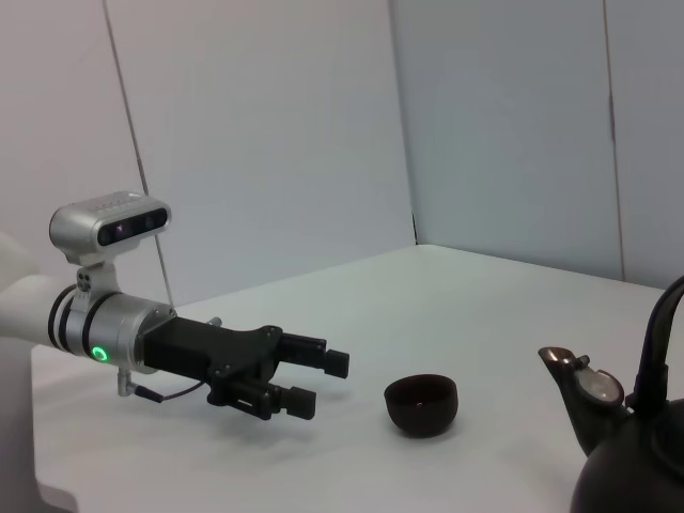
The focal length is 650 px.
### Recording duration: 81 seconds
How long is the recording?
The recording is 81 seconds long.

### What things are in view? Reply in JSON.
["robot arm", "gripper", "camera", "cup", "kettle", "table", "wall panels"]

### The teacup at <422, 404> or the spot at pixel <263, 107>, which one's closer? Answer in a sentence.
The teacup at <422, 404> is the nearer one.

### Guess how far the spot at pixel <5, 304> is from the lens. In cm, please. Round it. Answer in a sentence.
It's 51 centimetres away.

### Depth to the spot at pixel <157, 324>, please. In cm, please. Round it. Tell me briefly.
About 49 centimetres from the camera.

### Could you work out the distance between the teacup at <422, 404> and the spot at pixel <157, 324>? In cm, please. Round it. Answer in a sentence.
I get 21 centimetres.

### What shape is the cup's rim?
The cup's rim is round.

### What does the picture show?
A robot arm with a black gripper and a mounted camera reaches over a white table towards a small dark cup, with part of a dark kettle at the right.

